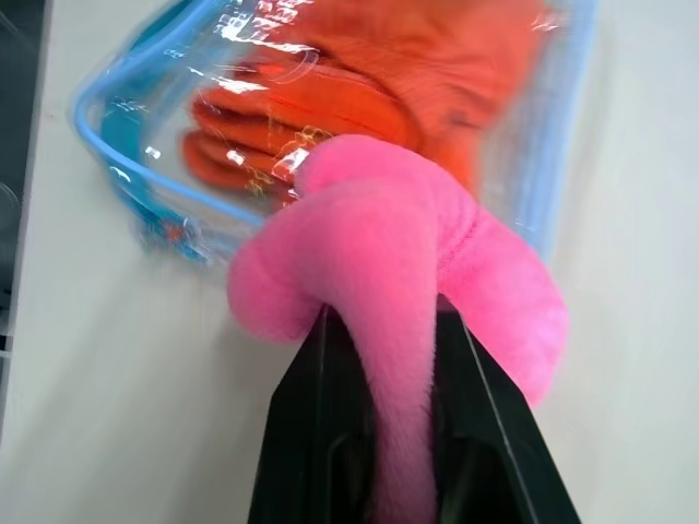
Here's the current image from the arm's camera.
Can you see the pink plush toy?
Yep

From the viewpoint of this shot, is the point at (488, 366) under 12 cm away?
Yep

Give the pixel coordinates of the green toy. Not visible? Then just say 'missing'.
missing

Which is nearest the camera out of the point at (291, 52) and the point at (90, 419)?
The point at (90, 419)

